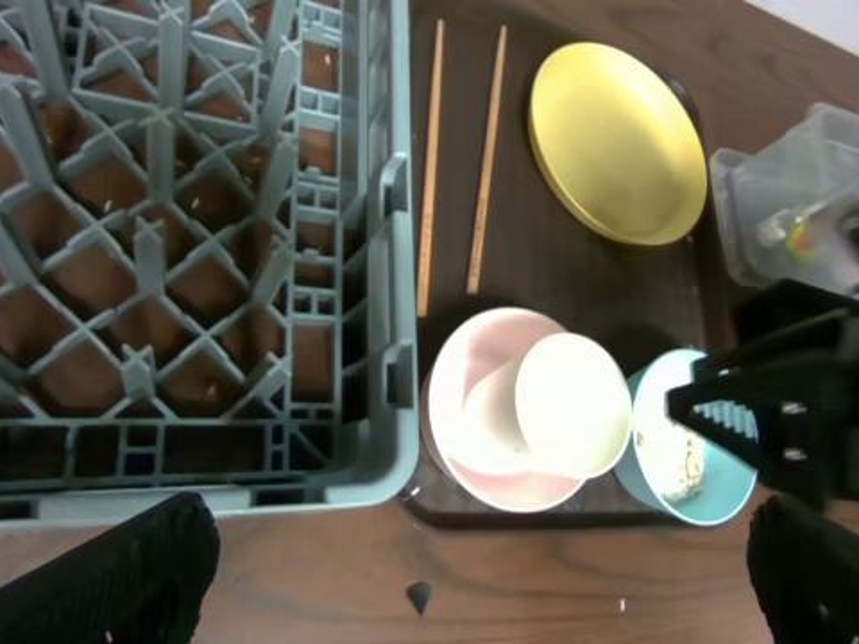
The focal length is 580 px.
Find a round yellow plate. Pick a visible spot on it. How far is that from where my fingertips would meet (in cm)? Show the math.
Where the fingertips would meet: at (468, 528), depth ~ 9.5 cm
Round yellow plate: at (616, 144), depth ~ 50.2 cm
Ahead = object depth - fingertip depth = 50.2 - 9.5 = 40.7 cm
Right of the fingertips ~ 12.3 cm
Down from the fingertips ~ -18.8 cm
Straight-line distance = sqrt(ahead**2 + right**2 + down**2) = sqrt(40.7**2 + 12.3**2 + (-18.8)**2) = 46.5 cm
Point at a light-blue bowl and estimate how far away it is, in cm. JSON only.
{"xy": [718, 501], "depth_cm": 42.4}
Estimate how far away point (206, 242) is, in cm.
31.1
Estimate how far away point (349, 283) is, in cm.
34.5
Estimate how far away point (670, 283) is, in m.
0.494
